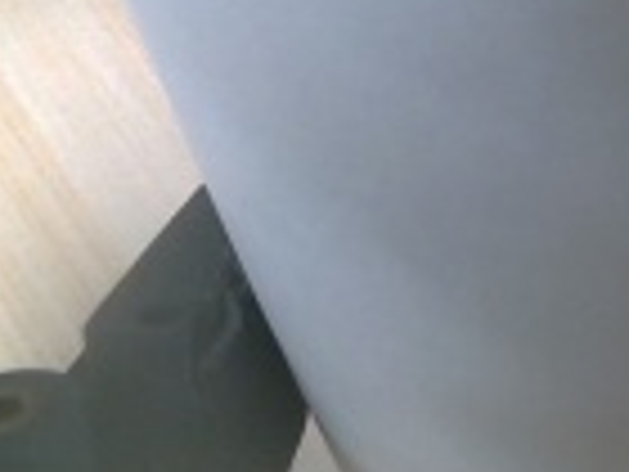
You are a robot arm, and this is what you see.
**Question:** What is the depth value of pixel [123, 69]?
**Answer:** About 17.2 cm.

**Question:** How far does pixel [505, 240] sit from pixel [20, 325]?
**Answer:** Estimated: 11.4 cm.

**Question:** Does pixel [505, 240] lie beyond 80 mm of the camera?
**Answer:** no

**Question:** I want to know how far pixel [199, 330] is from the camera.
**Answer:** Maybe 7.6 cm.

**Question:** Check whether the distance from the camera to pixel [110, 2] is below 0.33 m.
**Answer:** yes

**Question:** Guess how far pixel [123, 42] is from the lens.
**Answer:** Roughly 17.6 cm.

